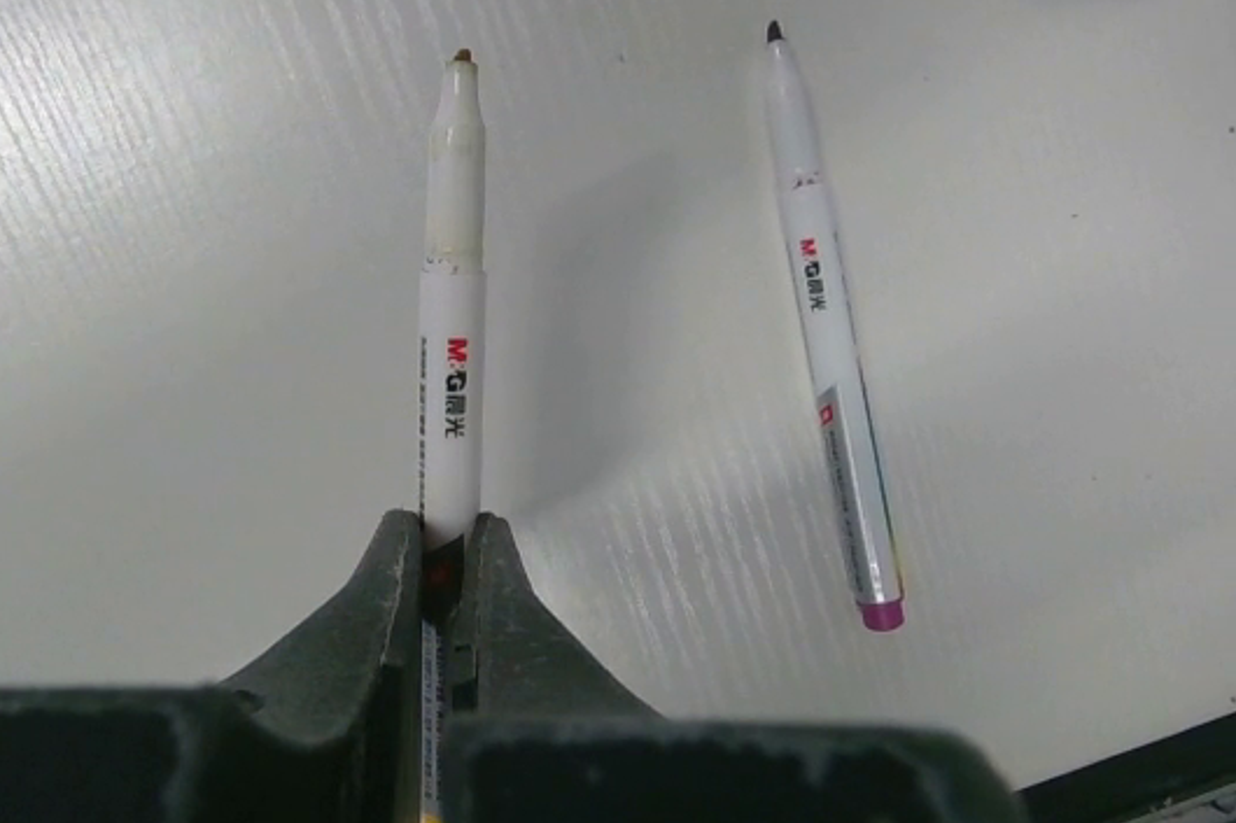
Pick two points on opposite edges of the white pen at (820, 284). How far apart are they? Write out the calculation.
Actual size ≈ 13.3 cm
Edges: (772, 22), (885, 629)
Size in pixels = √((885 - 772)² + (629 - 22)²) = 617 px
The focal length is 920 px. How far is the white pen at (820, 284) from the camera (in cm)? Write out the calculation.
Depth = focal length · actual size / size in pixels = 920 · 13.3 / 617 = 19.8 cm
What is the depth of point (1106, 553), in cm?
21.1
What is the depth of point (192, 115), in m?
0.184
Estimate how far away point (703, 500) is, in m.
0.203
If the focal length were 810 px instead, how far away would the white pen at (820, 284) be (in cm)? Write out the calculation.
Depth = focal length · actual size / size in pixels = 810 · 13.3 / 617 = 17.5 cm
